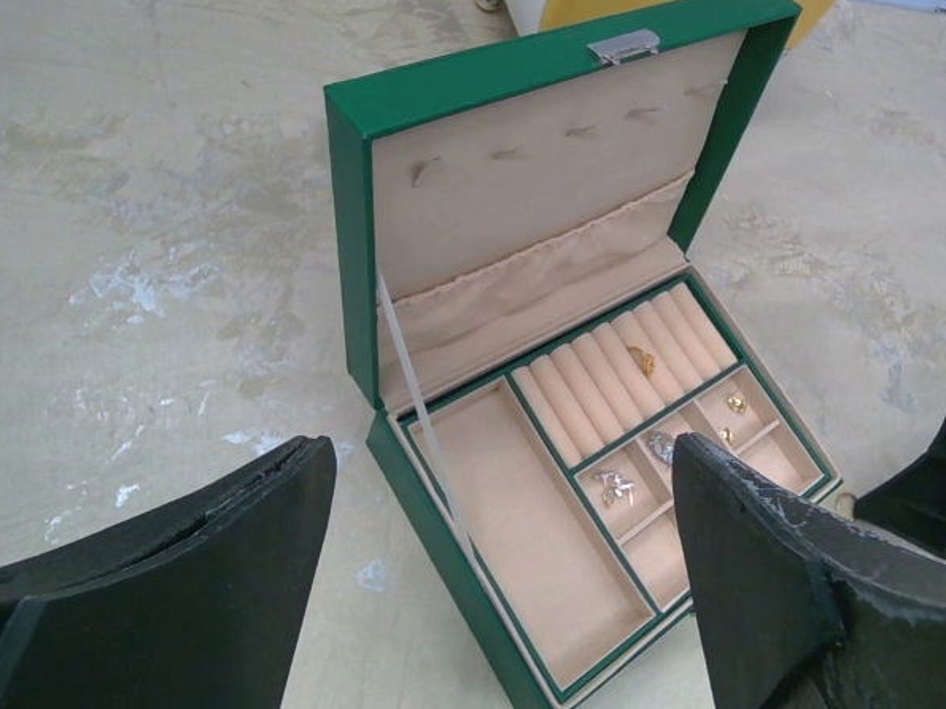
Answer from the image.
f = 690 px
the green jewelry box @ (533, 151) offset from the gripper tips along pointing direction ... 0.181 m
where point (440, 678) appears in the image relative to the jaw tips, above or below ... below
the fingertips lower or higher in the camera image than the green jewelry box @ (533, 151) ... lower
